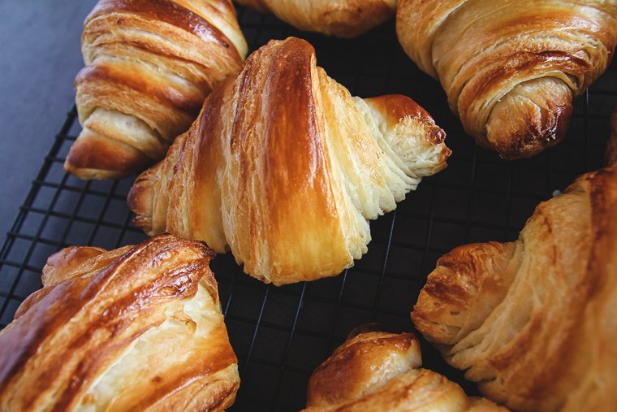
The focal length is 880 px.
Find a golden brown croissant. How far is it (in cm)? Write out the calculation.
Location: (289, 166)
Endpoints: (131, 206), (440, 130)
Size in the image = √((440 - 131)² + (206 - 130)²) = 318 px
True size ≈ 12.5 cm
Distance from the camera = focal length × true size / size in the image = 880 × 12.5 / 318 = 34.6 cm
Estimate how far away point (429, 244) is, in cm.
37.5
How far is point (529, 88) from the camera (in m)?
0.343
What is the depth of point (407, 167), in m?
0.356
